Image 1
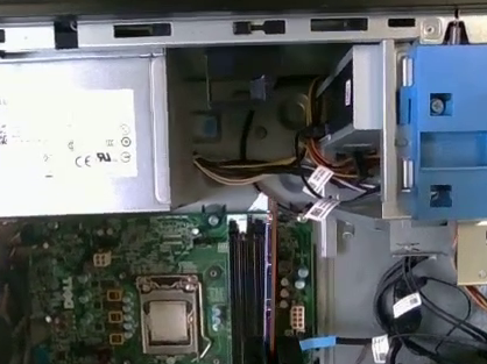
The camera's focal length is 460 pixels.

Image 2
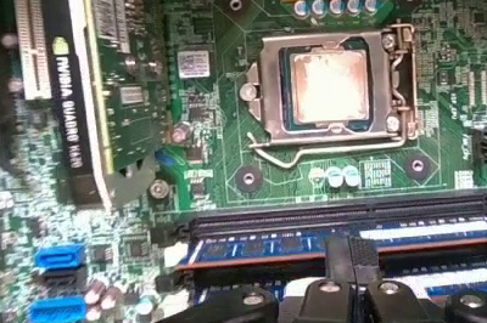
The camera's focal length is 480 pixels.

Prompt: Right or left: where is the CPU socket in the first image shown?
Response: Left.

